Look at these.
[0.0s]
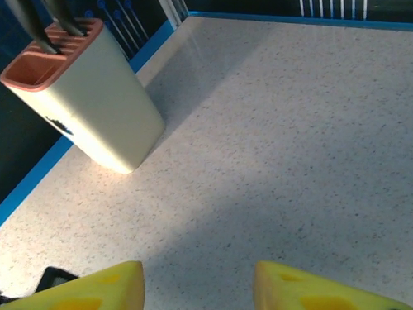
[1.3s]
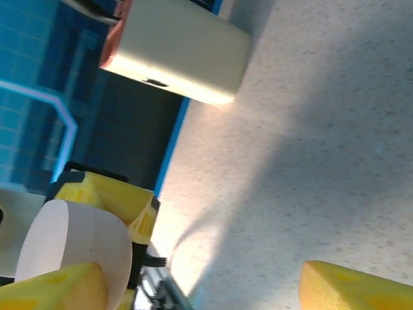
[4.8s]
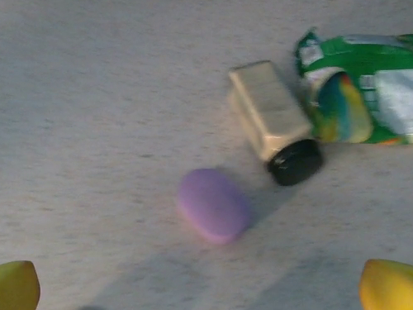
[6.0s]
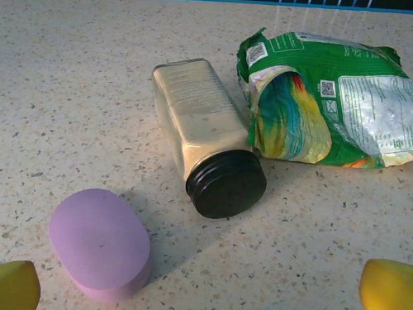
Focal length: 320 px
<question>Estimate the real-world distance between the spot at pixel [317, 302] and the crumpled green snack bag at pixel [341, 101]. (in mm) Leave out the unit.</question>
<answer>132</answer>
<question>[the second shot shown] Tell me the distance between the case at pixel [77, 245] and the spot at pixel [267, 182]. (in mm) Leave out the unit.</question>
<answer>327</answer>
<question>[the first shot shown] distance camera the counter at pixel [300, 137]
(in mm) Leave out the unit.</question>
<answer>446</answer>
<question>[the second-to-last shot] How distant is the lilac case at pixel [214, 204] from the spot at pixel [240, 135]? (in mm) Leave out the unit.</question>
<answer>87</answer>
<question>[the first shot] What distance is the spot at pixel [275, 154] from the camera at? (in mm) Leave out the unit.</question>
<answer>444</answer>
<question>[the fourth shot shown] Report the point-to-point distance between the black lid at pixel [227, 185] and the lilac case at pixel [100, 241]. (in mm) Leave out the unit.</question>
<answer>68</answer>
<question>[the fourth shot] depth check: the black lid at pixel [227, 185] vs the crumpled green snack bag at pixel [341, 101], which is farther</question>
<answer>crumpled green snack bag</answer>
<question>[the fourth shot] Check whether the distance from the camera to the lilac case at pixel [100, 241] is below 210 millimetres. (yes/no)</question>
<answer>Yes.</answer>
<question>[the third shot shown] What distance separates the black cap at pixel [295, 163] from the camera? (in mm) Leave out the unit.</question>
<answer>239</answer>
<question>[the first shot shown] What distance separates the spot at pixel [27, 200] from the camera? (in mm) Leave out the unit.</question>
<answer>577</answer>
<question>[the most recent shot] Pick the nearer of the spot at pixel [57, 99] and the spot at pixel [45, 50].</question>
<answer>spot at pixel [57, 99]</answer>
